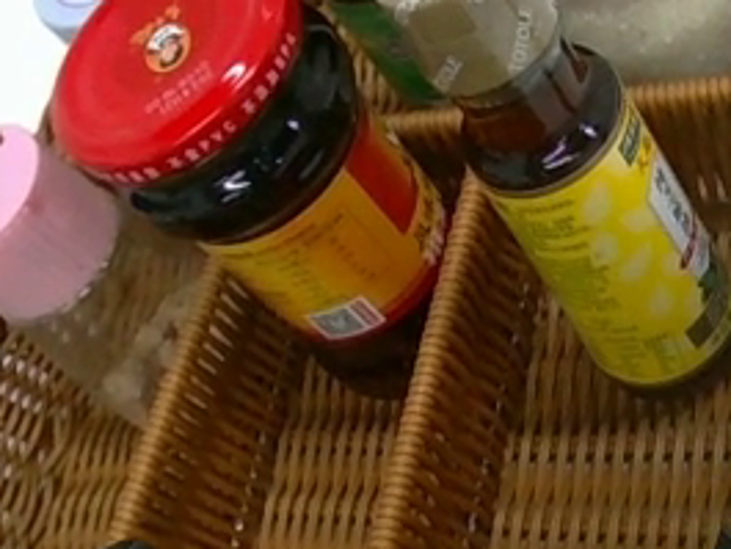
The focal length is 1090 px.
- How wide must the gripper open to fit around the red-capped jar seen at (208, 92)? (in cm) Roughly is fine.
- 6 centimetres
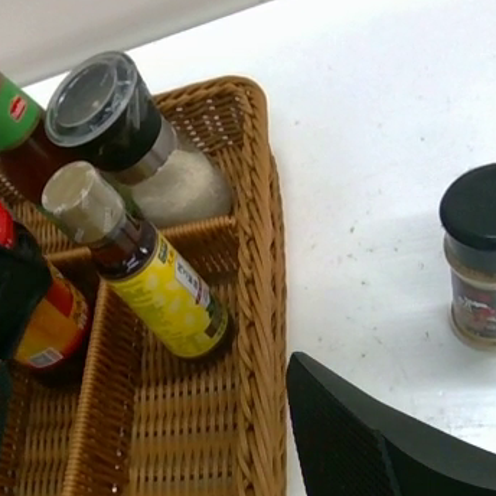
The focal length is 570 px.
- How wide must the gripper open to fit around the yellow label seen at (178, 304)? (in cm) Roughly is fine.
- 4 centimetres
